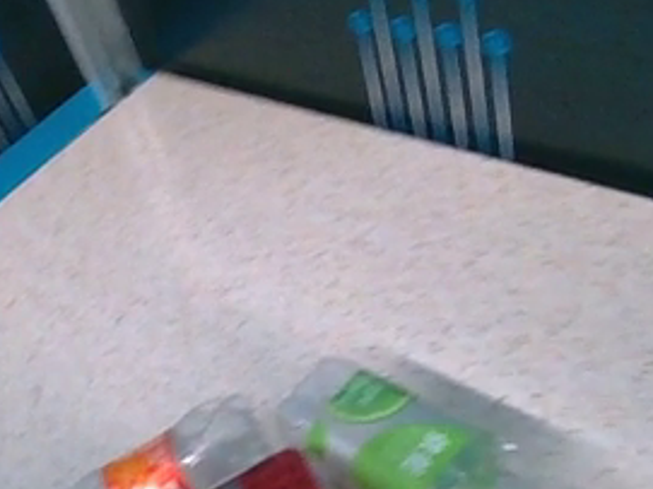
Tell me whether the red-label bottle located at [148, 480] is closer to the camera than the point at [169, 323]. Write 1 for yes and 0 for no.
1
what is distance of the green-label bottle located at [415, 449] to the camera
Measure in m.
Approximately 0.452 m
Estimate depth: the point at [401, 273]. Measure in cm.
Approximately 62.5 cm
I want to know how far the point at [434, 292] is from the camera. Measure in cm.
Approximately 60.6 cm
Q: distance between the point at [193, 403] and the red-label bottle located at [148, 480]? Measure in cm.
Approximately 11.0 cm
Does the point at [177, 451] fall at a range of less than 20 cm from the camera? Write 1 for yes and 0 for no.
0
